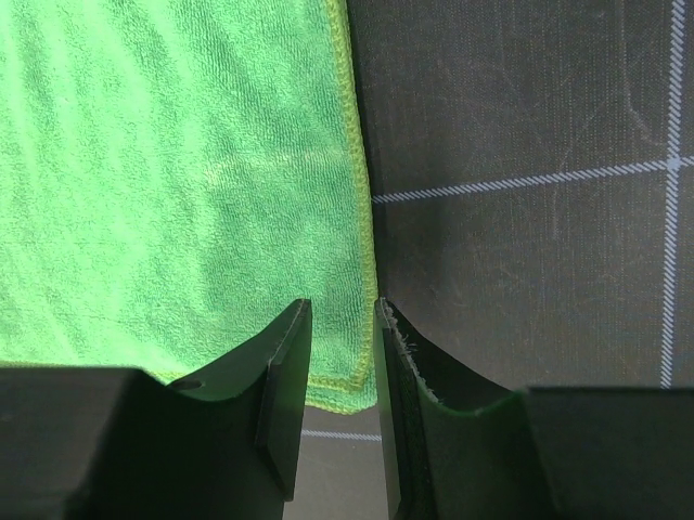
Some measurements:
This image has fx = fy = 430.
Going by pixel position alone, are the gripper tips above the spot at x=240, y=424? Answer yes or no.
Yes.

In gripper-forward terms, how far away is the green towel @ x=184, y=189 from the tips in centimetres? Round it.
6 centimetres.

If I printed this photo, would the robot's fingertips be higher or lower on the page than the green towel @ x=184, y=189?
Lower.

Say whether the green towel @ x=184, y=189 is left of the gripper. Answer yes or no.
Yes.

